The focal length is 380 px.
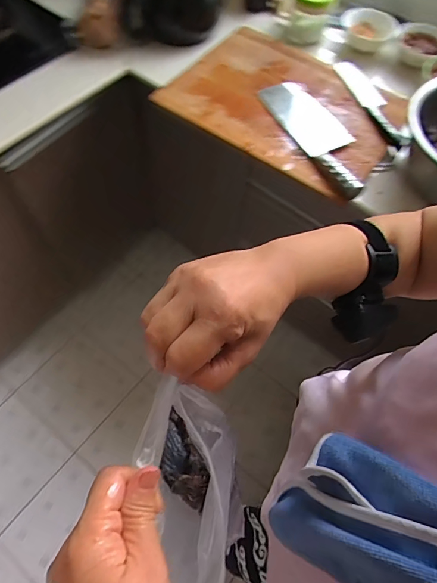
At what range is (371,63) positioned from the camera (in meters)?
0.865

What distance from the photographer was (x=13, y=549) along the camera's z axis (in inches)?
42.89

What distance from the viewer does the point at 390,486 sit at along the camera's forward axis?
24.9 cm

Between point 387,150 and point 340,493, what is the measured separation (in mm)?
654

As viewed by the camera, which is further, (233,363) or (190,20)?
(190,20)

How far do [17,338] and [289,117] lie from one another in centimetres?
105.5

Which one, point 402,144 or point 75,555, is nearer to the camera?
point 75,555

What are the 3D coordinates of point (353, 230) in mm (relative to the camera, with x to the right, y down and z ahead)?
(121, -55, 340)

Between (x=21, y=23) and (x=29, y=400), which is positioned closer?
(x=21, y=23)

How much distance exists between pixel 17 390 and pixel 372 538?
124.4cm

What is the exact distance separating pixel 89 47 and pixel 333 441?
0.906 meters

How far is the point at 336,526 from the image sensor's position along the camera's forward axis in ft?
0.870

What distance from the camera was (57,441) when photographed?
120.6cm

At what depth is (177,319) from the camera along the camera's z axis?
232 millimetres

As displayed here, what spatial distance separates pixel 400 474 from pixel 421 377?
0.067 m

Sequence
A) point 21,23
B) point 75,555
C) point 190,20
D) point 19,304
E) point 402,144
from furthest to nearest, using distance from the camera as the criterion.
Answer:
point 19,304, point 21,23, point 190,20, point 402,144, point 75,555

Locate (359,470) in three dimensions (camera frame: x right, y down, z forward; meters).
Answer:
(0.102, 0.130, 0.277)

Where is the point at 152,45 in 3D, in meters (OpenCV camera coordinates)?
(-0.145, -0.536, 0.828)

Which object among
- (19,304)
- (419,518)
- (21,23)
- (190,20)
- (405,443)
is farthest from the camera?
(19,304)

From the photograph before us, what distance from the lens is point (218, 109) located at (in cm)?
74.0

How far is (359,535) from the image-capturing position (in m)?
0.244

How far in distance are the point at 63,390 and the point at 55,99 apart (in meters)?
0.853

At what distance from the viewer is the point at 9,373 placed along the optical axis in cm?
123.7
